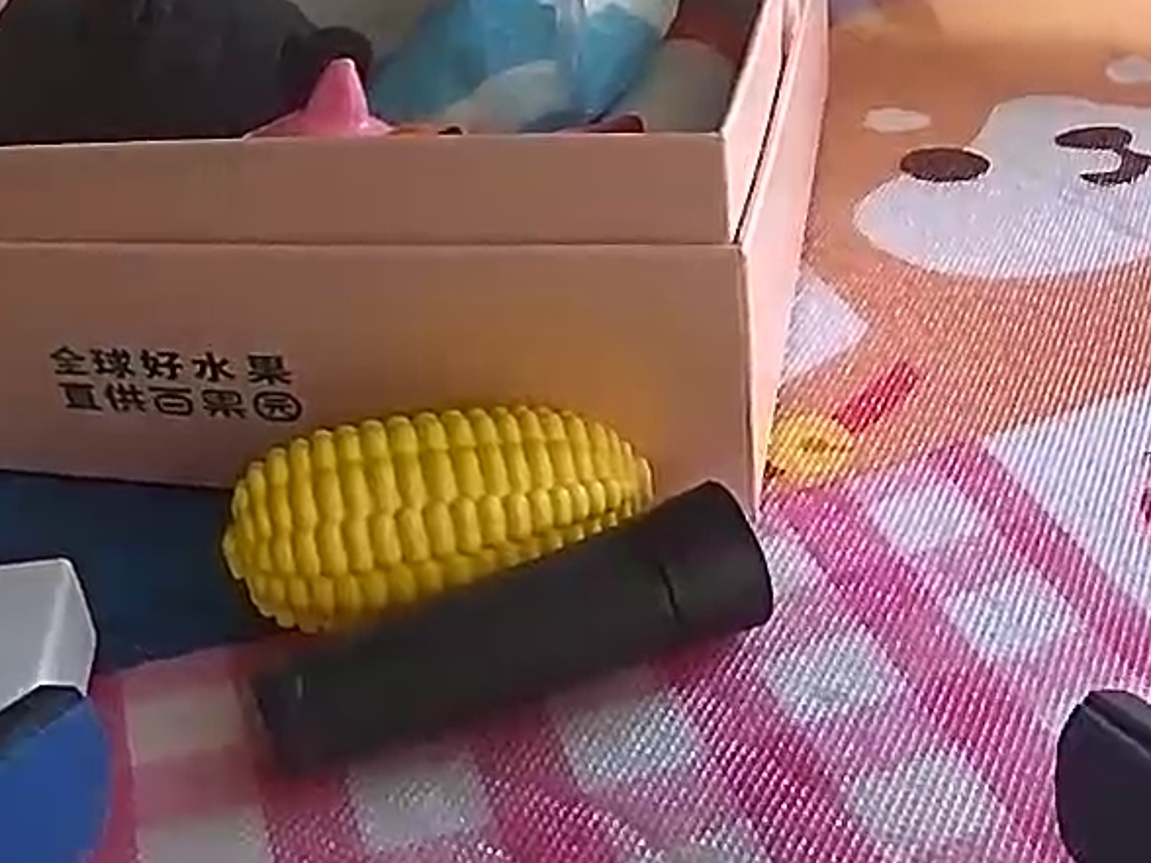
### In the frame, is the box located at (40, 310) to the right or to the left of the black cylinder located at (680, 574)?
left

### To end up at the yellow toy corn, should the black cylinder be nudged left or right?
left

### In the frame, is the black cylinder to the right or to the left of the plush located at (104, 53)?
right

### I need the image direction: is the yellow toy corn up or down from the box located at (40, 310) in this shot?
down

